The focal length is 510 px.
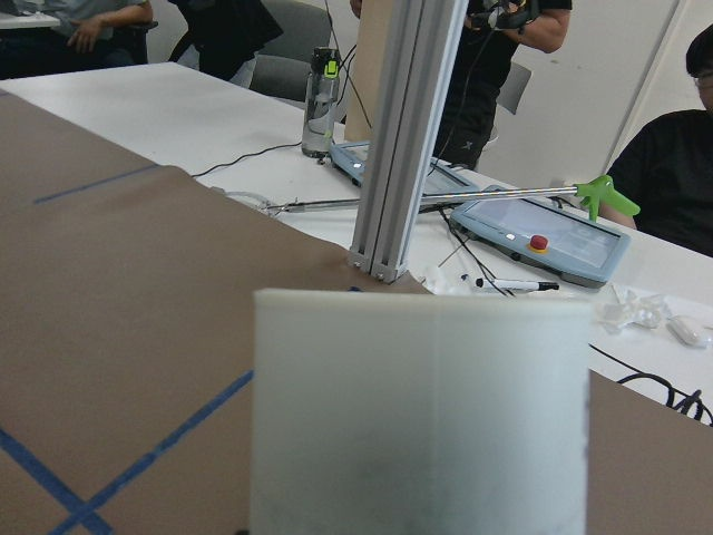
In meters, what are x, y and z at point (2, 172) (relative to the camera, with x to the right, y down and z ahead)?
(-0.485, -0.128, 0.701)

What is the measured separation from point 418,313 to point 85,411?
1.233ft

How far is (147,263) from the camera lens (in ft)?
1.902

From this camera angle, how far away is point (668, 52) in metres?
1.962

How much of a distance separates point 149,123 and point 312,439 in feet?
4.030

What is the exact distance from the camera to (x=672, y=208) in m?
1.301

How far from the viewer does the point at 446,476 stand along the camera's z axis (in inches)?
5.14

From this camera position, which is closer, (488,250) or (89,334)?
(89,334)

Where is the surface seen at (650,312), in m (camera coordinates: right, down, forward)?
(0.467, 0.075, 0.823)

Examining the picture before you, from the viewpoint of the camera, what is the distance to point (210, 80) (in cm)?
156.3

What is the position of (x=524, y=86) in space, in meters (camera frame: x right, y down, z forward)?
(0.512, -0.552, 1.587)

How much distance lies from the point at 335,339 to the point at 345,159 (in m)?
1.020

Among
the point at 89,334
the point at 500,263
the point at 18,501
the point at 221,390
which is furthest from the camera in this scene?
the point at 500,263

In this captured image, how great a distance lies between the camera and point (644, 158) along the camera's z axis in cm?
137.2

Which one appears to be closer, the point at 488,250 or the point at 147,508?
the point at 147,508

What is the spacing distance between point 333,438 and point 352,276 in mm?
485

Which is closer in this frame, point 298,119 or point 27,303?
point 27,303

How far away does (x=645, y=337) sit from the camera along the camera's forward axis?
0.784 meters

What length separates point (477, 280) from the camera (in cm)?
82.7

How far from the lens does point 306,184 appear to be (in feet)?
3.460

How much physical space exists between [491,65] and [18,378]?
4.420 ft

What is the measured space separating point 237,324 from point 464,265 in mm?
468

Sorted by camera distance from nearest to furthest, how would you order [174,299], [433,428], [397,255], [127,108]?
[433,428] < [174,299] < [397,255] < [127,108]
